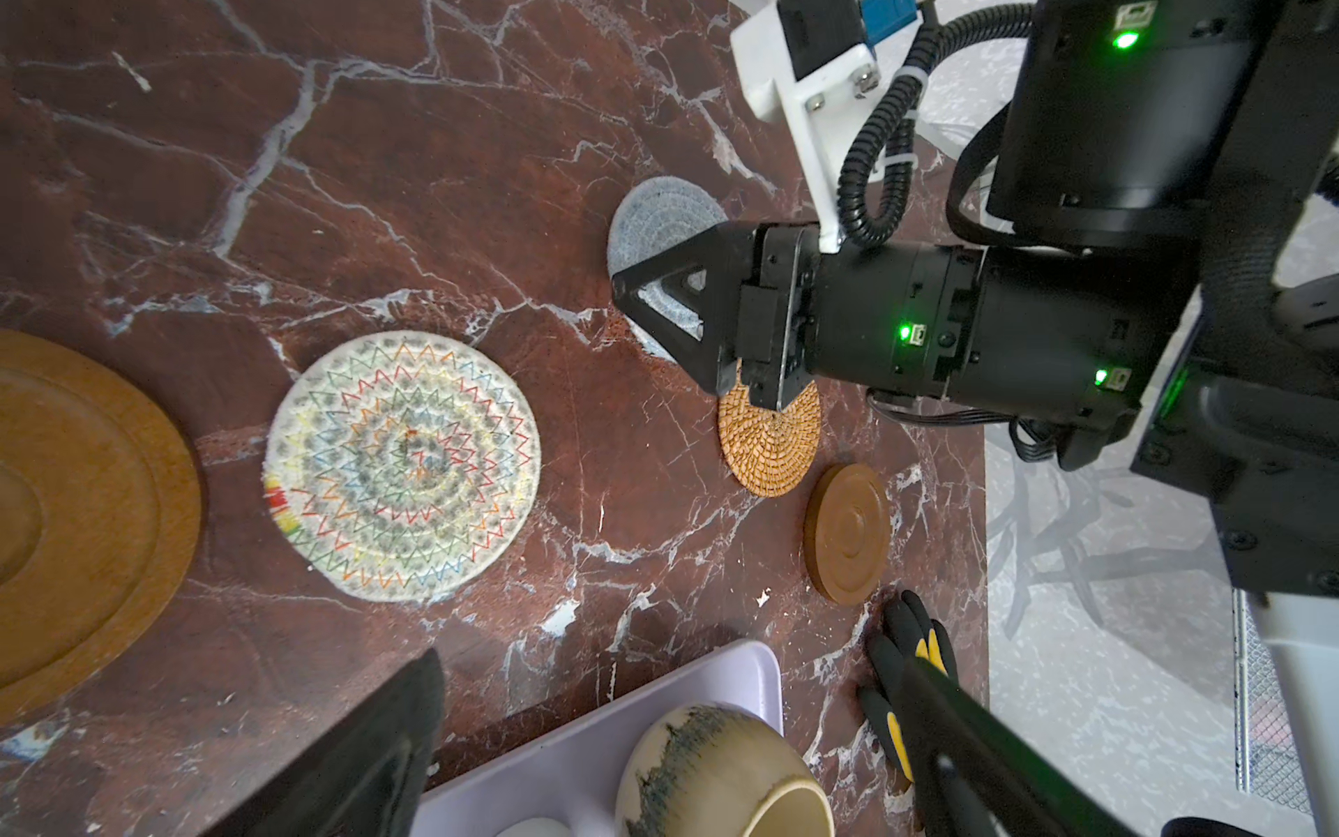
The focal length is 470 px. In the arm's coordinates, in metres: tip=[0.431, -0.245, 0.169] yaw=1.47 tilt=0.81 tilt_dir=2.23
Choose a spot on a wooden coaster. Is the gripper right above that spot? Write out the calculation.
Wooden coaster: at (848, 533)
Spot straight below the gripper: (462, 554)
Offset right in the image: about 0.304 m
Offset up in the image: about -0.023 m (as if seen from straight overhead; perspective puts the point's pixel above the landing spot)
Image right, in the arm's axes = (cos(yaw), sin(yaw)) = (cos(1.47), sin(1.47)) = (0.101, 0.995)
Image up, in the arm's axes = (-sin(yaw), cos(yaw)) = (-0.995, 0.101)
Move = offset right * image right + offset up * image up = 0.304 * (0.101, 0.995) + (-0.023) * (-0.995, 0.101) = (0.054, 0.300) m
Target = tip + move = (0.431, -0.245) + (0.054, 0.300) = (0.485, 0.055) m
Distance to move = sqrt(0.054^2 + 0.300^2) = 0.305 m
Lined up (within 0.02 m)? 0.305 >= 0.02, so no
